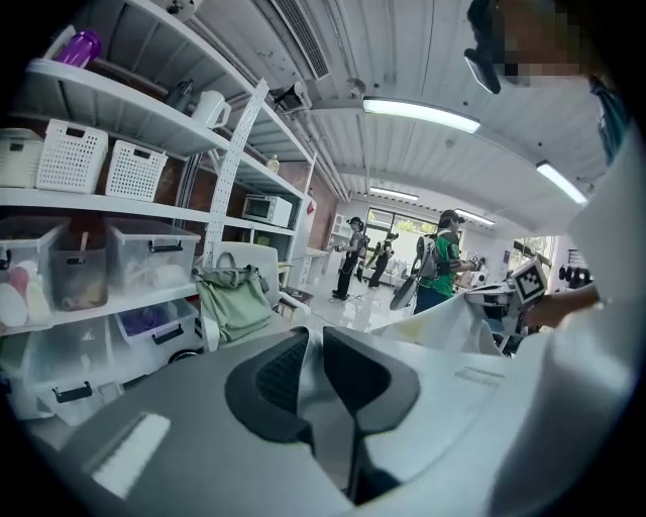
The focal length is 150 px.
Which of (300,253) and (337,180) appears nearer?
(300,253)

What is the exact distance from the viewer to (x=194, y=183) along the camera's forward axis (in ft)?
3.418

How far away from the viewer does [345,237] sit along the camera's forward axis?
4.925 m

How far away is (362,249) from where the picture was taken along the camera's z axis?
2.694 m

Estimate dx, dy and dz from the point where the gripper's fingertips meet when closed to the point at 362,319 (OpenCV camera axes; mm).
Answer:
(678, 915, 2097)

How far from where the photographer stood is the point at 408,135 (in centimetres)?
178.0

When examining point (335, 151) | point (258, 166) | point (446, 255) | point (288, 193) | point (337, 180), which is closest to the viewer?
point (258, 166)

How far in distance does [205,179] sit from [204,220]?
807 millimetres

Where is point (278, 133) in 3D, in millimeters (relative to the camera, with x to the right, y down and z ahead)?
(-356, -1090, 1106)

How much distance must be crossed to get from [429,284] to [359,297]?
81.30 inches

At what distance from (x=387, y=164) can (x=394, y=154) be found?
0.388 meters

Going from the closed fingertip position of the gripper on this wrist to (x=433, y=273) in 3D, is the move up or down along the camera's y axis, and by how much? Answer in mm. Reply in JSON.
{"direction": "down", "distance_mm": 102}

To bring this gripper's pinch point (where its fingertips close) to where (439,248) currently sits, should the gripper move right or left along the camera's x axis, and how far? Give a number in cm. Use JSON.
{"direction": "right", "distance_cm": 113.9}

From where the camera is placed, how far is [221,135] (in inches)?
43.29

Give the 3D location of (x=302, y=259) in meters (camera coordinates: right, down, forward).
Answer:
(-0.246, 0.030, 2.302)

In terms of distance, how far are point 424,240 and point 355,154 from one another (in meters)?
2.487

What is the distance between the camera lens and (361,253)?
2699 mm

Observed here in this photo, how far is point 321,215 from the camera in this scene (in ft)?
13.788

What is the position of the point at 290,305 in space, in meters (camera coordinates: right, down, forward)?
(-0.248, 0.426, 1.292)

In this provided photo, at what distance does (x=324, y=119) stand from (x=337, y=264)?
3664 millimetres

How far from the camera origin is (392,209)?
4658mm

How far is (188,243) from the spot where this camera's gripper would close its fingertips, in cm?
88.0

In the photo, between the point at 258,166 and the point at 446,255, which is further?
the point at 446,255

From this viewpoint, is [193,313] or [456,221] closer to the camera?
[193,313]

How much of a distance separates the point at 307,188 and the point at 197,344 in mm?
1766

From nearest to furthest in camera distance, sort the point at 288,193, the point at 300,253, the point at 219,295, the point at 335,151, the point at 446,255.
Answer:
1. the point at 219,295
2. the point at 446,255
3. the point at 288,193
4. the point at 300,253
5. the point at 335,151

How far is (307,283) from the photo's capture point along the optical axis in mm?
3363
